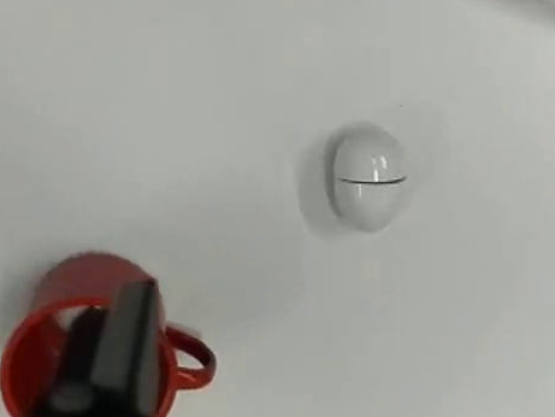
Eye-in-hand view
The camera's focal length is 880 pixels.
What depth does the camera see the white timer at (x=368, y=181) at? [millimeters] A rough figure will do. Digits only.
520
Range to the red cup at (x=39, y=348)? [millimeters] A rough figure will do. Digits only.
498
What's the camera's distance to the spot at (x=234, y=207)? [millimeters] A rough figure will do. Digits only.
518
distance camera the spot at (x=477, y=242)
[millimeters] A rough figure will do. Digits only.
543
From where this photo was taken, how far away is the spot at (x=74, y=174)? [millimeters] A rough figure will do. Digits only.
503
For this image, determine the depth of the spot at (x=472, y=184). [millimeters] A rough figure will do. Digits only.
532
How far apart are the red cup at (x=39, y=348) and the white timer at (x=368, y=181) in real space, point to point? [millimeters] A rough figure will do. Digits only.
214
